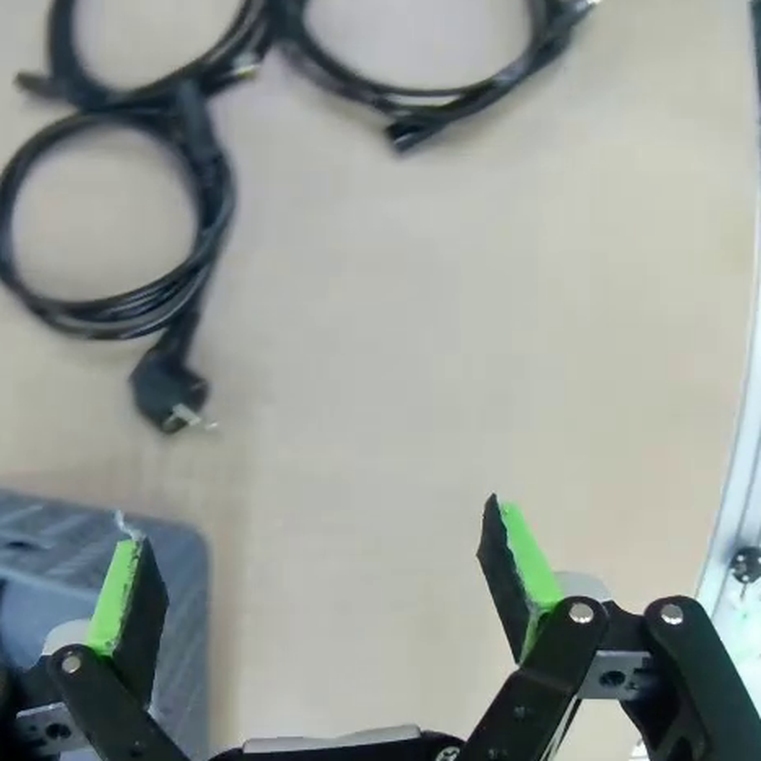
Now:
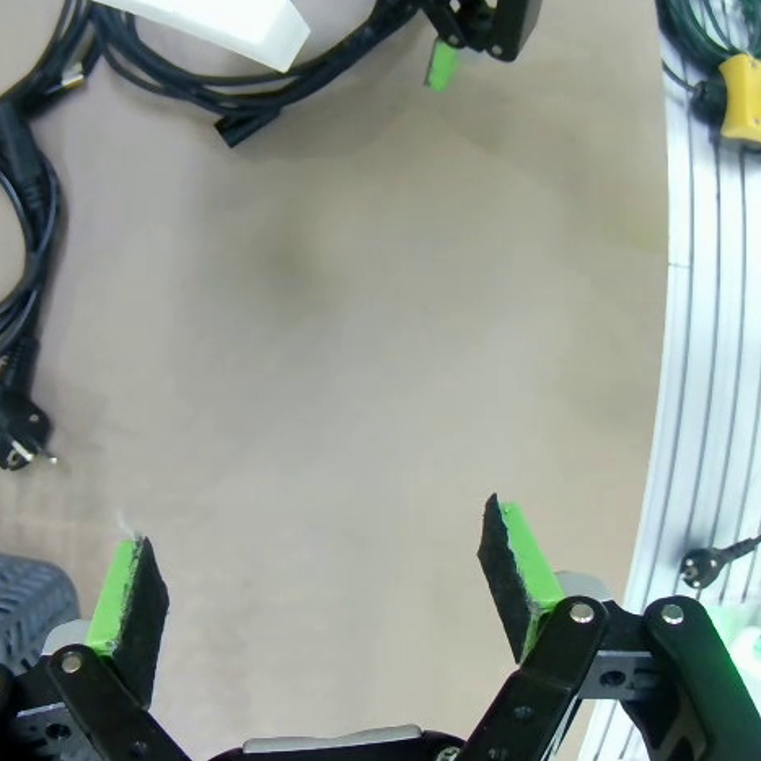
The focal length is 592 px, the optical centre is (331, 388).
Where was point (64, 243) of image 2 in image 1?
[233, 225]
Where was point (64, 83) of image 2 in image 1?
[236, 71]
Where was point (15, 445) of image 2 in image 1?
[177, 410]
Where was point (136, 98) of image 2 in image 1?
[306, 95]
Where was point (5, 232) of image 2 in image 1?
[169, 207]
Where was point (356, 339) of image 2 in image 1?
[501, 334]
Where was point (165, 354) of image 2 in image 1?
[328, 334]
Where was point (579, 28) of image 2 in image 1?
[692, 75]
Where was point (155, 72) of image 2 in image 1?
[330, 72]
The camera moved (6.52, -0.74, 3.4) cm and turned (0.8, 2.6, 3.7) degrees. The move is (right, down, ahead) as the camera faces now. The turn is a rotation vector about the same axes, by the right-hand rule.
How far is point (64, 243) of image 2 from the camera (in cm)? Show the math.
Match in image 1: (233, 225)
Lens distortion: too large to triangulate
Depth: about 28.5 cm
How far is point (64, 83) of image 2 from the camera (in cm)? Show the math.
Match in image 1: (236, 71)
Lens distortion: too large to triangulate
Depth: about 27.0 cm
